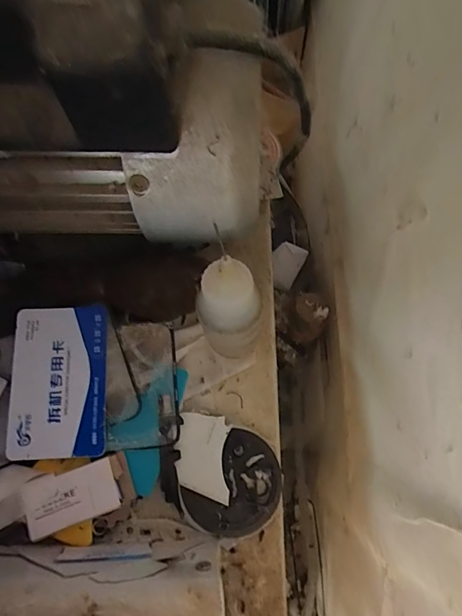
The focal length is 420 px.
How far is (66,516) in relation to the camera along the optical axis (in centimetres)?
22.0

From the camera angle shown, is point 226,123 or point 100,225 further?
point 100,225

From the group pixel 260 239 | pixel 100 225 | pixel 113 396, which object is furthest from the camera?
pixel 260 239

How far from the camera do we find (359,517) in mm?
273

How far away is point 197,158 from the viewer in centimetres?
16.9

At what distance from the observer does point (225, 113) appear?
0.526 ft

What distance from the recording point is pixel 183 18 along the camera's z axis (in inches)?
5.57

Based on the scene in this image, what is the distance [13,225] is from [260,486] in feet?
0.646

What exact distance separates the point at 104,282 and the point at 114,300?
0.013m

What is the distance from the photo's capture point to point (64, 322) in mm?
248

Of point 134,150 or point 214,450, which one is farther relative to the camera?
point 214,450

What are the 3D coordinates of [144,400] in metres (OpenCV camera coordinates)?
(-0.051, 0.054, 0.245)

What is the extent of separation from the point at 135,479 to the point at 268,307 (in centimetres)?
13.2

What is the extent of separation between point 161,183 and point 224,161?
2.9 cm

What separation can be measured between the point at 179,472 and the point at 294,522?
299 mm

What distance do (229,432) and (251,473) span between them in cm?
2.7

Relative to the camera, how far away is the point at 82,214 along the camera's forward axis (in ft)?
0.648

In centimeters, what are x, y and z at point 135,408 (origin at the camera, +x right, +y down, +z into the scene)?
(-5.5, 5.8, 24.1)

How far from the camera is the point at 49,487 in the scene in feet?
0.728

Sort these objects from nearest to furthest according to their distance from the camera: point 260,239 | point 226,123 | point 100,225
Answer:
point 226,123 → point 100,225 → point 260,239

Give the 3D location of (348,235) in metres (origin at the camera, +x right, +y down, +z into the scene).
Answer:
(0.089, -0.055, 0.315)

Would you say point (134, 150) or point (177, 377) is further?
point (177, 377)

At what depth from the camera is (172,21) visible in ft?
0.453
